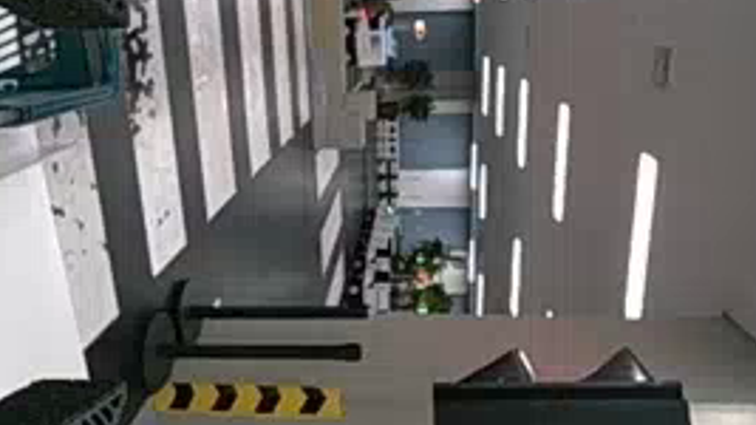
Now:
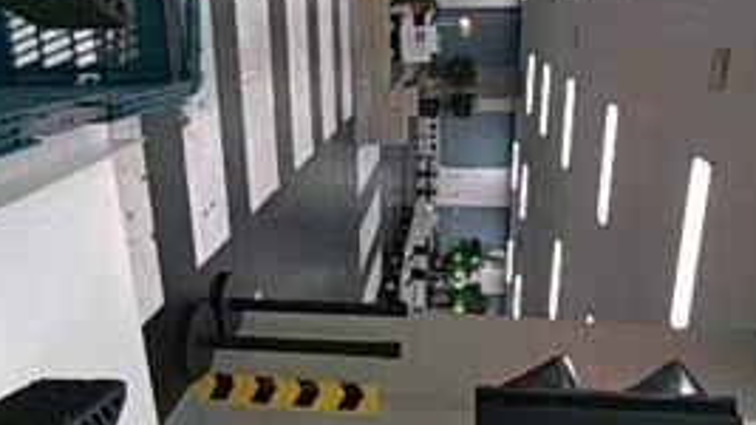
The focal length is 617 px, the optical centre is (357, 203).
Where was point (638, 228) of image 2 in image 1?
[592, 223]
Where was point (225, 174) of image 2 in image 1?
[179, 181]
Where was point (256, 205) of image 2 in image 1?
[212, 212]
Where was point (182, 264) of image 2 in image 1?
[137, 273]
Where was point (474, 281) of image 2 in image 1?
[436, 282]
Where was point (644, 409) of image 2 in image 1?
[594, 398]
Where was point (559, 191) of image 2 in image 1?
[516, 190]
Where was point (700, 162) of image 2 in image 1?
[647, 158]
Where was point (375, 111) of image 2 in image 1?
[332, 116]
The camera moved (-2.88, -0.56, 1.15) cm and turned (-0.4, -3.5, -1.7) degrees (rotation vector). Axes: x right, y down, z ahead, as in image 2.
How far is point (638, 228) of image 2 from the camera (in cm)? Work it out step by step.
In image 1: (592, 223)
Lens distortion: small
Without the rotation = (592, 223) rotated by (0.4, 3.5, 1.7) degrees = (636, 227)
Parallax in x = 636 − 638 = -2 px, too small to triangulate
Estimated depth ≈ 524.7 cm
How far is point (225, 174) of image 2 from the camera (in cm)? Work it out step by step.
In image 1: (179, 181)
Lens distortion: small
Without the rotation = (179, 181) rotated by (0.4, 3.5, 1.7) degrees = (220, 172)
Parallax in x = 220 − 225 = -5 px, too small to triangulate
Estimated depth ≈ 293.6 cm
